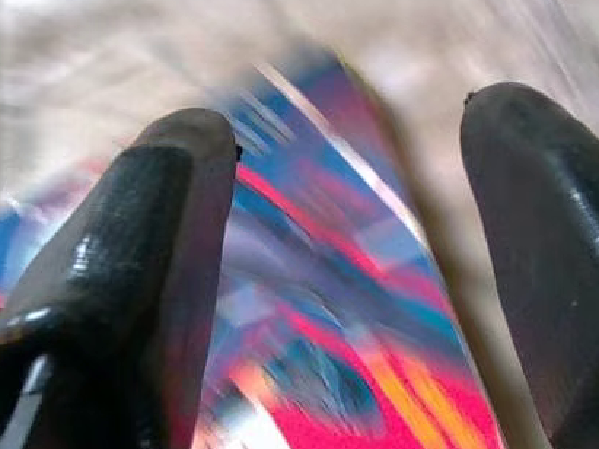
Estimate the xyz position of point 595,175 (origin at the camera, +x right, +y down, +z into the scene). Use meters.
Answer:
(0.033, -0.005, 0.063)

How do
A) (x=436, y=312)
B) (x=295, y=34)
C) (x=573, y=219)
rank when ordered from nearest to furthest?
(x=573, y=219) → (x=436, y=312) → (x=295, y=34)

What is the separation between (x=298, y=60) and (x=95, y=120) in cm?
9.1

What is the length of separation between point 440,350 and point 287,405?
1.95 inches

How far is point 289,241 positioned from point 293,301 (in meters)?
0.020

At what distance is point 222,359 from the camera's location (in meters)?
0.193

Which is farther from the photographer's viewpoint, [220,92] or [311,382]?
[220,92]

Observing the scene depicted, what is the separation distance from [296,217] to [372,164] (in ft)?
0.102

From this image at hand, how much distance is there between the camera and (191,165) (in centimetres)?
7.2

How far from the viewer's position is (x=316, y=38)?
213mm

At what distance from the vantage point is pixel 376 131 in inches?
7.57

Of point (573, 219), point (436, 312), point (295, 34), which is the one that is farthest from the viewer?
point (295, 34)

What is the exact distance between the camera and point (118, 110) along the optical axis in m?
0.242

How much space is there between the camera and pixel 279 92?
8.35 inches

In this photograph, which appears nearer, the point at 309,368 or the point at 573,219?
the point at 573,219

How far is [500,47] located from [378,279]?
9.1cm

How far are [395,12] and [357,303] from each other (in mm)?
105

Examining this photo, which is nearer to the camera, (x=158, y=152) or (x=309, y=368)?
(x=158, y=152)

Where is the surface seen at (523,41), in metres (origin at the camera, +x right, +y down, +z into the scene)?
(0.078, -0.063, 0.192)

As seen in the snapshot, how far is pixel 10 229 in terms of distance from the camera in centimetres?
24.3

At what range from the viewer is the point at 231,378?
0.190 meters

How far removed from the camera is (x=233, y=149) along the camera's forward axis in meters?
0.101

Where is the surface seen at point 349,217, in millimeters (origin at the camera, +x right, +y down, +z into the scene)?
(16, -2, 189)
